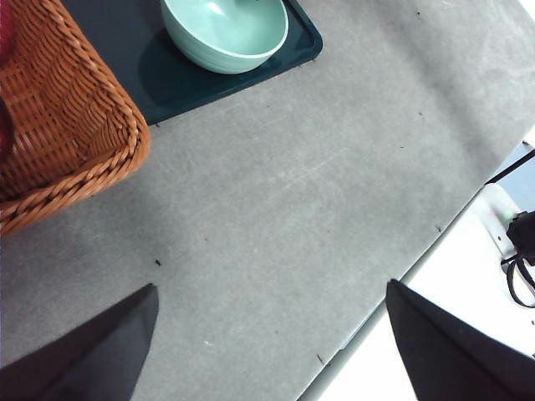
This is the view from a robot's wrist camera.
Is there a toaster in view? No.
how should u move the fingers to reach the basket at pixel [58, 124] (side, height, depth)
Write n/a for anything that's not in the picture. Left 6.5 in, up 0.9 in, forward 7.4 in.
